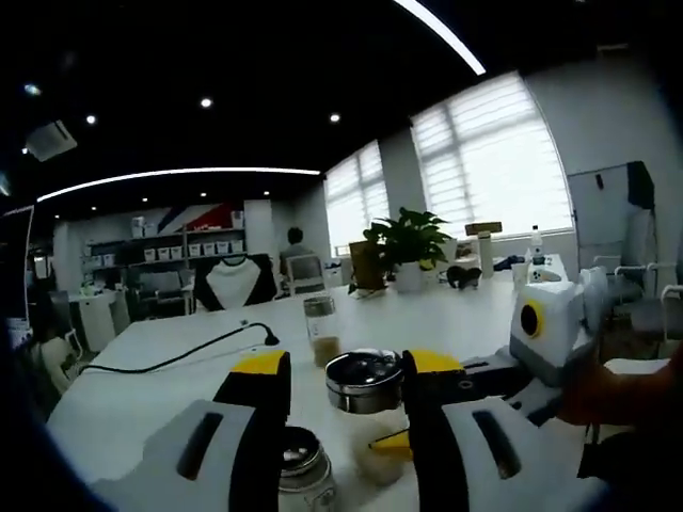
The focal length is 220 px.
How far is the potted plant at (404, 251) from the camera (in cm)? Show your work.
True size ~ 30.9 cm
Edge pixels: (380, 264), (442, 231)
Apparent size = sqrt((442 - 380)**2 + (264 - 231)**2) = 70 px
Distance from the camera = focal length * true size / apparent size = 220 * 30.9 / 70 = 97.1 cm
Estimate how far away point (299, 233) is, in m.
2.948
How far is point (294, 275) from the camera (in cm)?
263.6
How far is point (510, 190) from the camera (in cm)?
175.7
